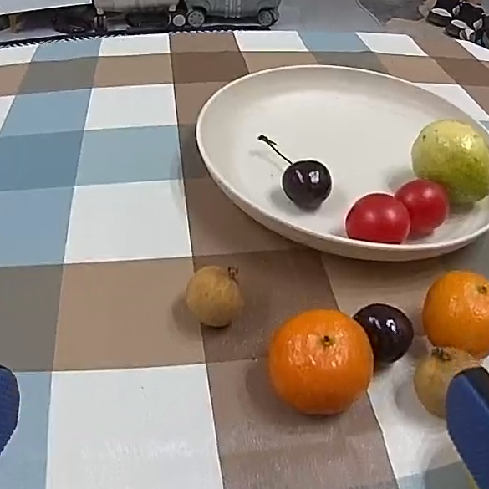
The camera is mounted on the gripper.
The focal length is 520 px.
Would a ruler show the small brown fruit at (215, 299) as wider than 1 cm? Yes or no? Yes.
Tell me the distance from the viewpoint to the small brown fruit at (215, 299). 23.0 cm.
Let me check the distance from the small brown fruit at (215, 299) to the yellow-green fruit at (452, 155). 17.2 cm.
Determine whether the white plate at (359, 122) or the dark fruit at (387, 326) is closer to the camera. The dark fruit.
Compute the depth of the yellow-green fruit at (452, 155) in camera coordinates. 29.2 cm.
